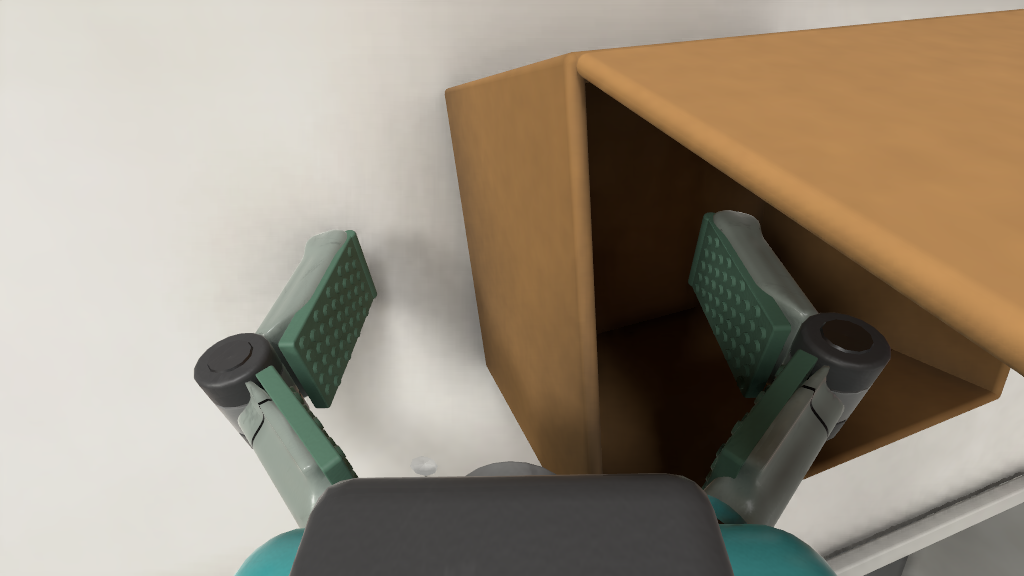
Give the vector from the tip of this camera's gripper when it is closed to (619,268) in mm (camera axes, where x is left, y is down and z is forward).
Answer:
(-38, 2, 44)

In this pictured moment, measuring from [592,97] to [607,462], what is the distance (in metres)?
0.115

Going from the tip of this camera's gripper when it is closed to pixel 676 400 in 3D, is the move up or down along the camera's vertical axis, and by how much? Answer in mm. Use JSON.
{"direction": "down", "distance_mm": 45}

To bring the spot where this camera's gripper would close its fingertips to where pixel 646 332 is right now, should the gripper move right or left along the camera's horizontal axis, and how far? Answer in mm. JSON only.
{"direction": "right", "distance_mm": 49}

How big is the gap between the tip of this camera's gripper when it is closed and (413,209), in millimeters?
42

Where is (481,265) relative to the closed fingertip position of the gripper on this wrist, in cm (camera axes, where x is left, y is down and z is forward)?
(1.4, 0.3, 0.8)

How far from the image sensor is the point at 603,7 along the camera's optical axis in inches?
5.83

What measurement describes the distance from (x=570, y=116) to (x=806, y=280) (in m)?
0.160

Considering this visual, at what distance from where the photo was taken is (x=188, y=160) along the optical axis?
12.6 cm

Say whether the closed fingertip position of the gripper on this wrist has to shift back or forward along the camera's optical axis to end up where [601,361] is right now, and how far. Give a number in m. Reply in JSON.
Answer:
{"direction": "forward", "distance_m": 0.032}

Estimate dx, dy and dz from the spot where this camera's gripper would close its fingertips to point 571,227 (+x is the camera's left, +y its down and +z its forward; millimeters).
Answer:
(-5, 1, -64)

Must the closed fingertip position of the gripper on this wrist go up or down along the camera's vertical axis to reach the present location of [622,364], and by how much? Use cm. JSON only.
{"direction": "down", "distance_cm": 3.7}

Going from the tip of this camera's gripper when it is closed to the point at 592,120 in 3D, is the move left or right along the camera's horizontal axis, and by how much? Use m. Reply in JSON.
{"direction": "right", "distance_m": 0.023}

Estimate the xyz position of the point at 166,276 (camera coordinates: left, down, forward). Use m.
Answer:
(0.101, -0.003, 0.134)

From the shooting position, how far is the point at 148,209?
0.417ft

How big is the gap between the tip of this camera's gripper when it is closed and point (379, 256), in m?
0.051

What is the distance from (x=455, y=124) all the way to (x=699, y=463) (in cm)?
11.5

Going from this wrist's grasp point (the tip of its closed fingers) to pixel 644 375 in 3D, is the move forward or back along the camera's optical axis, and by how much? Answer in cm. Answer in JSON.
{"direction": "forward", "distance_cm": 2.1}

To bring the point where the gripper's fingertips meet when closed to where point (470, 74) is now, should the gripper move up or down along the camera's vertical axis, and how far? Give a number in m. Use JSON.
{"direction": "up", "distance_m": 0.056}

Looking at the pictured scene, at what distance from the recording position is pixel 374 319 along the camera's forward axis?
0.158m
